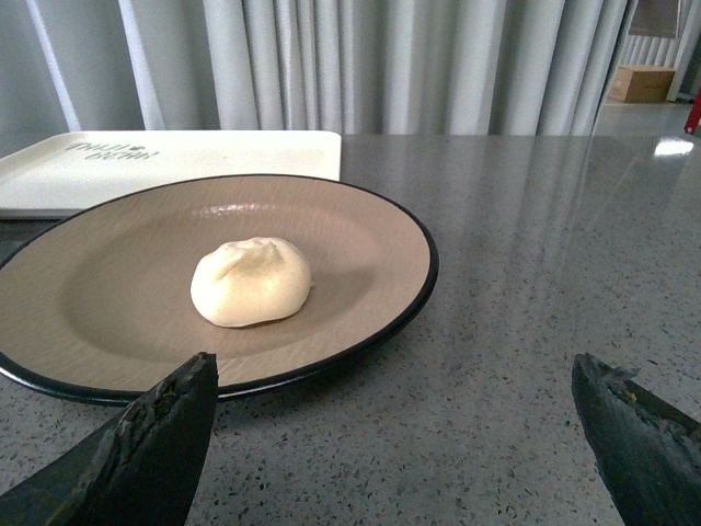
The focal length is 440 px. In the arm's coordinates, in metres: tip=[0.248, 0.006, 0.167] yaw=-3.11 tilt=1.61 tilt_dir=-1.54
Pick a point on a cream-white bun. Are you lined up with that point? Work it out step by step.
Cream-white bun: at (254, 279)
Going straight down, the gripper lands: below the picture
Error right in the picture ≈ -0.056 m
Error up in the picture ≈ 0.104 m
Picture right, in the arm's axes = (cos(yaw), sin(yaw)) = (cos(-3.11), sin(-3.11)) = (-1.000, -0.032)
Picture up, in the arm's axes = (-sin(yaw), cos(yaw)) = (0.032, -1.000)
Move = error right × picture right + error up × picture up = -0.056 × (-1.000, -0.032) + 0.104 × (0.032, -1.000) = (0.059, -0.102) m
Goal = tip + move = (0.248, 0.006) + (0.059, -0.102) = (0.307, -0.096) m
Length of the move = √(0.059² + (-0.102)²) = 0.118 m
Lined up (within 0.02 m)? 0.118 ≥ 0.02, so no
